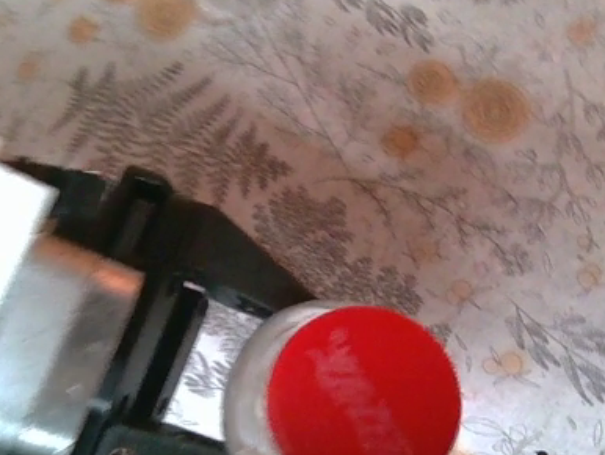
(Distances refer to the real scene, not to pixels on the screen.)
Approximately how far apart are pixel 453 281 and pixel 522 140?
0.293ft

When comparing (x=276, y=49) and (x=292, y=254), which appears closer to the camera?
(x=292, y=254)

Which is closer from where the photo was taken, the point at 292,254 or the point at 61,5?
the point at 292,254

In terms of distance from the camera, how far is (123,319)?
12.9 centimetres

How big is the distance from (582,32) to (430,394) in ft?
1.070

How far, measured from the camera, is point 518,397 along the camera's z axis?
1.016 feet

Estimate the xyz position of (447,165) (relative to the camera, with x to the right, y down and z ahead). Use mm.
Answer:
(82, -35, 348)

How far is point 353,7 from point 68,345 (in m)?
0.313

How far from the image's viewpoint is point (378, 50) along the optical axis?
37.2cm

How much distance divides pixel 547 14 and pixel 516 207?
117mm

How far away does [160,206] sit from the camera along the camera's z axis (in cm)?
19.7

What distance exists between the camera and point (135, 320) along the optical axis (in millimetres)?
184

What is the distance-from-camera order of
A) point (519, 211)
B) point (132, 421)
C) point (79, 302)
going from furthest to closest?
1. point (519, 211)
2. point (132, 421)
3. point (79, 302)

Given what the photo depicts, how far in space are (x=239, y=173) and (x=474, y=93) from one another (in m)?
0.144

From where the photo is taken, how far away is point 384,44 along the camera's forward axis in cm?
37.3

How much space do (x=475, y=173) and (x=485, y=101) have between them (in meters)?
0.043

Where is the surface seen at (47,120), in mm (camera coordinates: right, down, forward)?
(-161, -67, 400)

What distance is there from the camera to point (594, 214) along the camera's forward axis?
32.7cm

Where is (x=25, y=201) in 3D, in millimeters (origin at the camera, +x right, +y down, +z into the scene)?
(-57, -5, 129)

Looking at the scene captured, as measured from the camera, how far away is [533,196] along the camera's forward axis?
335 millimetres

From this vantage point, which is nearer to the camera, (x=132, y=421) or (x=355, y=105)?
(x=132, y=421)

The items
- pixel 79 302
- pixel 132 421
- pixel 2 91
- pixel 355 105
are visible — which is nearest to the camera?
pixel 79 302

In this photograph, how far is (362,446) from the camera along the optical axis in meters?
0.092
